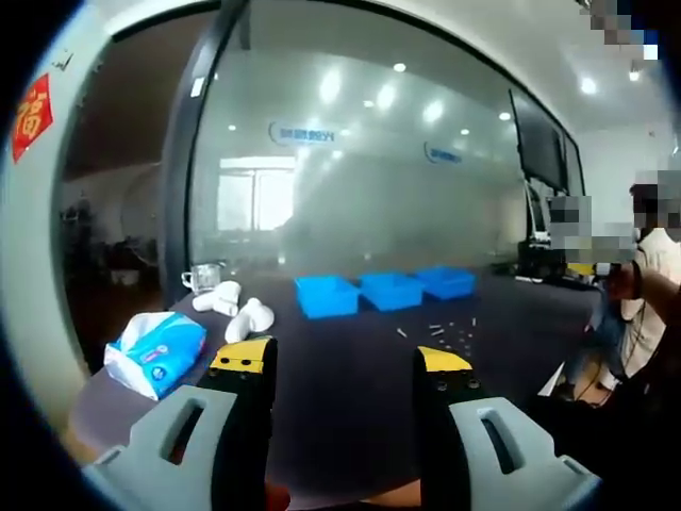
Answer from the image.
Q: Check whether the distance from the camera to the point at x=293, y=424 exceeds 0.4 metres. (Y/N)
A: N
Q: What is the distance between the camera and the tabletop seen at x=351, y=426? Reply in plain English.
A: Somewhere near 0.176 metres.
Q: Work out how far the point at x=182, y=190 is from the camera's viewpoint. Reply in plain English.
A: That's 0.611 metres.
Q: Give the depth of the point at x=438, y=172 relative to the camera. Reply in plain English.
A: It's roughly 0.910 metres from the lens.
